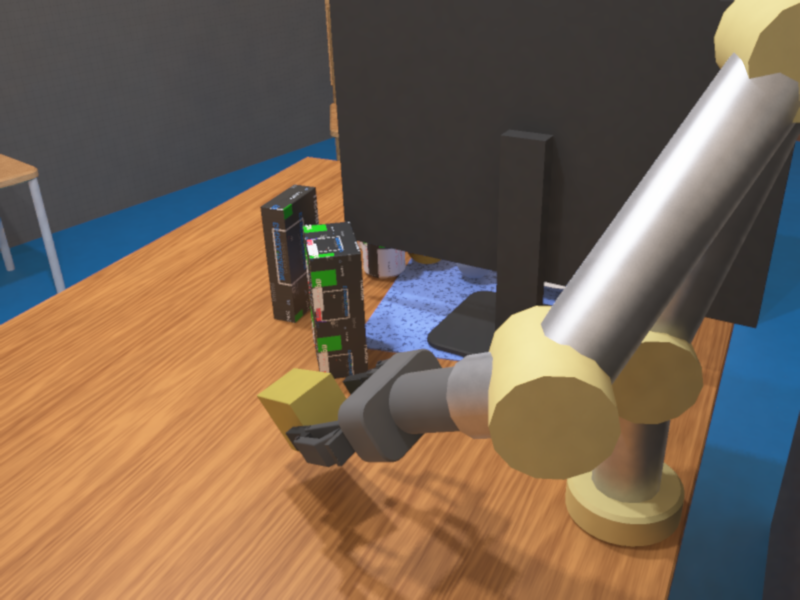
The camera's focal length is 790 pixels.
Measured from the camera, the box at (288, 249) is 41.9 inches away.
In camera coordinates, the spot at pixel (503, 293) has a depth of 39.7 inches.
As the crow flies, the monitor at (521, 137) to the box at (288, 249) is 13.7 inches.
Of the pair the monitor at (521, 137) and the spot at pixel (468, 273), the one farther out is the spot at pixel (468, 273).
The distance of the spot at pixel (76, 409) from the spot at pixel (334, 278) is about 13.7 inches.
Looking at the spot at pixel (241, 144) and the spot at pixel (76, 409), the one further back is the spot at pixel (241, 144).
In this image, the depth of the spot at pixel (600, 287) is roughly 20.5 inches.
